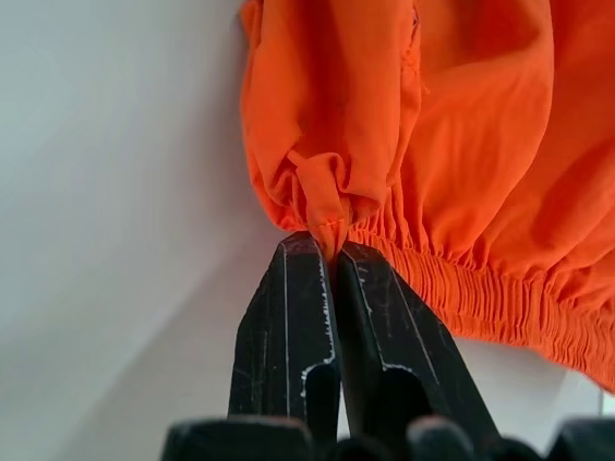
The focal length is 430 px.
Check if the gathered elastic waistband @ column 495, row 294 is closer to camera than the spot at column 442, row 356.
No.
